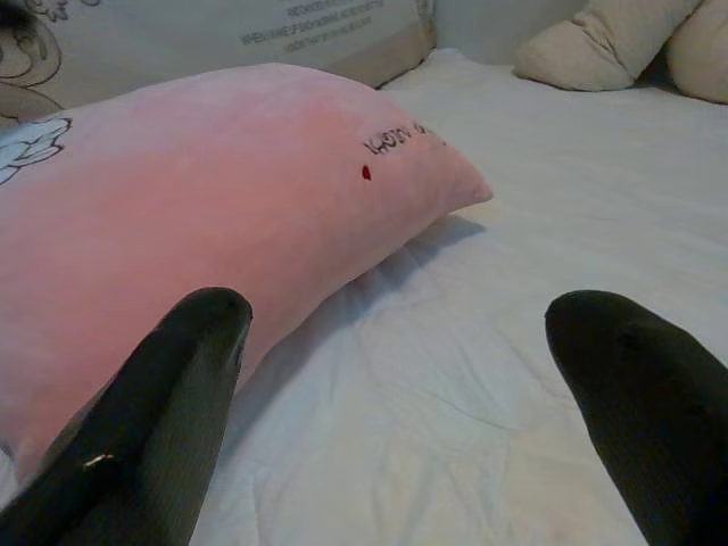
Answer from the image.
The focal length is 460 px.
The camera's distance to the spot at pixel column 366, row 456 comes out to 10.2 inches.
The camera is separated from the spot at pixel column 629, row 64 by 35.1 inches.
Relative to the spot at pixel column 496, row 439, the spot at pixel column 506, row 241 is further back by 7.1 inches.
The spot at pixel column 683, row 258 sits 17.3 inches from the camera.
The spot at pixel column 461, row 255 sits 16.8 inches from the camera.
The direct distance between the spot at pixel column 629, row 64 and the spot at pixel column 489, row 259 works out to 28.6 inches.
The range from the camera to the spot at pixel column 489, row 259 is 16.6 inches.
